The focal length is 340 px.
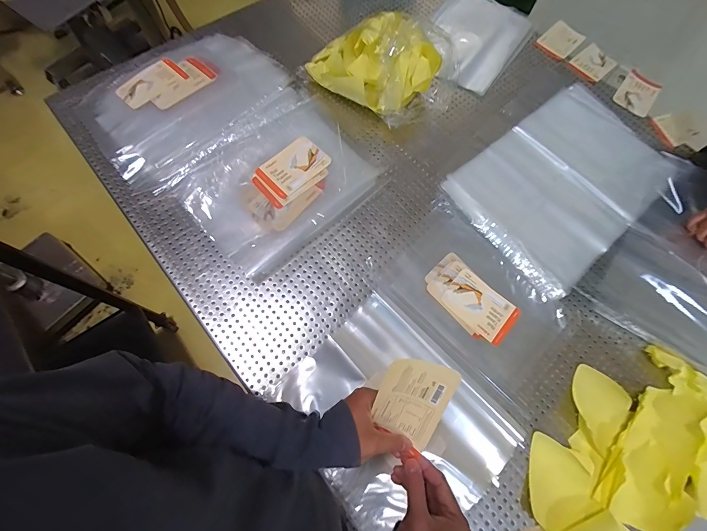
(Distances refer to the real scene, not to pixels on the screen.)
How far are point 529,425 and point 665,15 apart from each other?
1.63 meters

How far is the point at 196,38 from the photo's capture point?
74.6cm

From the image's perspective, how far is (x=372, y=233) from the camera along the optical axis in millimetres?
652

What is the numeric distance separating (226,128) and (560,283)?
27.66 inches

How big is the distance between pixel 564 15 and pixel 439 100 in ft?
3.94

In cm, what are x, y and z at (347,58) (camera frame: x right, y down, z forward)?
(-1.2, -41.7, 68.6)

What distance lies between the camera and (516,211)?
2.227 feet

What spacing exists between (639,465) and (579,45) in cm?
94.1

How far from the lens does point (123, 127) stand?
0.61 m

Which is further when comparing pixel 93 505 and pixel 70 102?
pixel 70 102

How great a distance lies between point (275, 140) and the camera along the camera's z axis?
67.4 cm

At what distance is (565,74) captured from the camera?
0.81 m

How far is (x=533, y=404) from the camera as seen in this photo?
569mm

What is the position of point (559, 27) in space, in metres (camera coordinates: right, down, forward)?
(0.522, -0.603, 0.861)

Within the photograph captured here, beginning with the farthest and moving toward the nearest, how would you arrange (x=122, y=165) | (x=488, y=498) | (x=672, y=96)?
(x=672, y=96) > (x=122, y=165) > (x=488, y=498)

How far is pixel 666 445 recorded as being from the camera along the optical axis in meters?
0.54

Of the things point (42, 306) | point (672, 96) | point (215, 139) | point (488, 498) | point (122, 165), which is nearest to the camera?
point (488, 498)

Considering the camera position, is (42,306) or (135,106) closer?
(135,106)

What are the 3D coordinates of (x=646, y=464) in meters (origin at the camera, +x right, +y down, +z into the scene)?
(0.464, 0.314, 0.537)

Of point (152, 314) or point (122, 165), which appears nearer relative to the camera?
point (122, 165)

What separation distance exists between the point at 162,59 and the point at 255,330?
1.951 feet

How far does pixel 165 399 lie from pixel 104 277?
1295mm

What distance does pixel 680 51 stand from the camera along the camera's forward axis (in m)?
1.28
